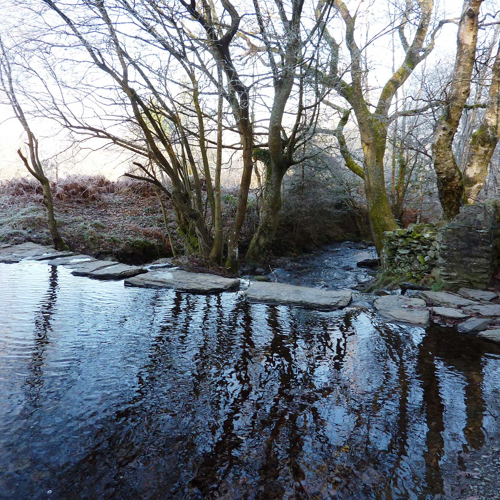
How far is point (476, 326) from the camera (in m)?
3.65
